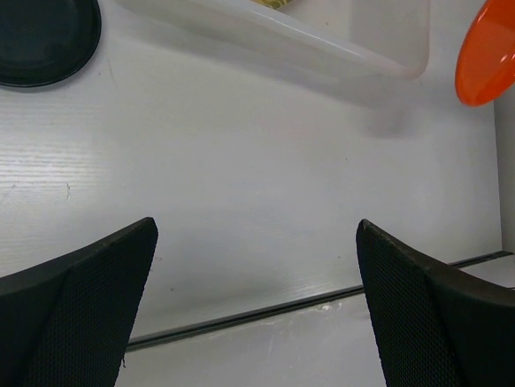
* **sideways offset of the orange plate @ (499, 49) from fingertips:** right 254 mm
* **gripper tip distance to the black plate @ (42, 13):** 347 mm
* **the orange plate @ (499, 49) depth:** 372 mm
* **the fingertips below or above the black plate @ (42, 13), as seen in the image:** below
